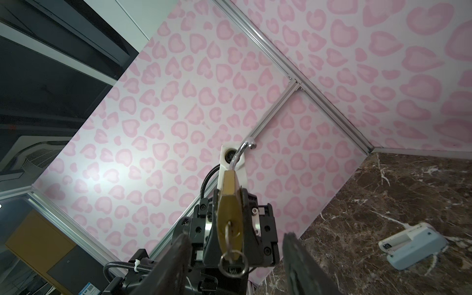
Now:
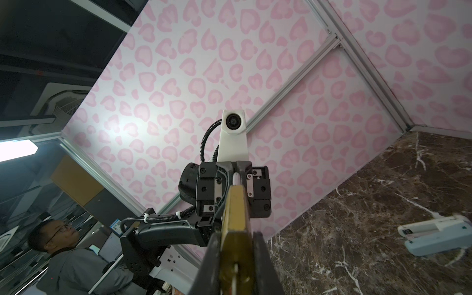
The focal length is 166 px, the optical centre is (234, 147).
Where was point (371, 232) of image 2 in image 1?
[357, 253]
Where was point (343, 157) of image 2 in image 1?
[321, 182]
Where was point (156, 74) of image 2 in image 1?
[140, 120]
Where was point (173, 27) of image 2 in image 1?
[157, 80]
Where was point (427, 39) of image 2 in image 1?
[362, 81]
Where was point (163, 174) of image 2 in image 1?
[145, 220]
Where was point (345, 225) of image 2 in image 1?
[334, 250]
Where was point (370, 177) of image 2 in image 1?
[347, 198]
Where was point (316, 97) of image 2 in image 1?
[289, 131]
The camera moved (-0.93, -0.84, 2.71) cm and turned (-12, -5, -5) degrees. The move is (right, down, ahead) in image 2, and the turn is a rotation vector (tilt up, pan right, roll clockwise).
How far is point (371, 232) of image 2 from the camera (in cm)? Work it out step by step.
Match in image 1: (357, 253)
Lens distortion: small, but non-square pixels can throw off triangulation
Estimated depth ≈ 42.9 cm
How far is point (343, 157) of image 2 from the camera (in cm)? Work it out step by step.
Match in image 1: (321, 182)
Lens distortion: small
Corrected for the turn = (321, 182) rotated by (12, 5, 5) degrees = (336, 156)
Disparity in x = 336 − 343 = -7 px, too small to triangulate
Estimated depth ≈ 66.7 cm
